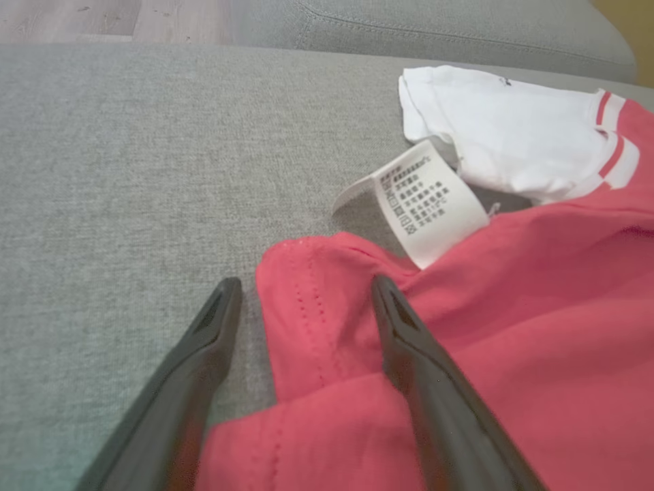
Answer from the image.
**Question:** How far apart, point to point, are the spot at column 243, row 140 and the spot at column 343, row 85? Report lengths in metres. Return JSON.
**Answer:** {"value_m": 0.077}

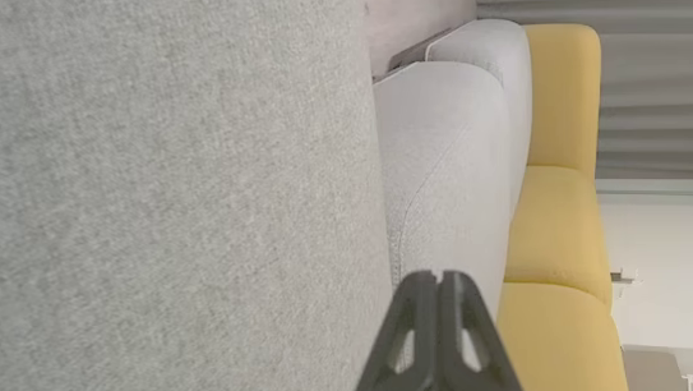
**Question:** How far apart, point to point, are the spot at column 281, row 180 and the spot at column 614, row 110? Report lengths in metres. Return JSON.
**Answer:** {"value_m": 3.640}

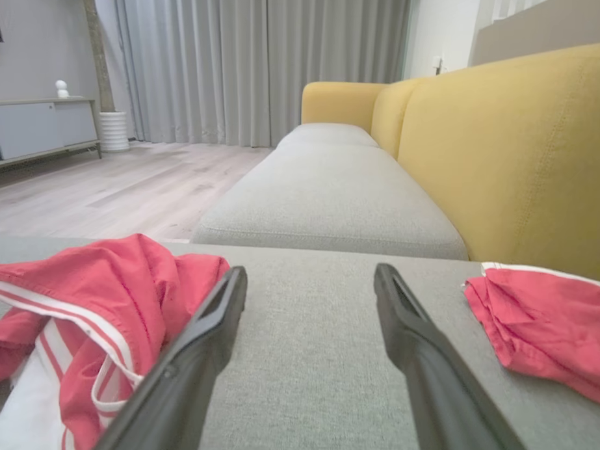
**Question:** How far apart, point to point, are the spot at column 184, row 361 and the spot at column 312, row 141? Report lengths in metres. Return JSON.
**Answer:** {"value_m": 1.605}

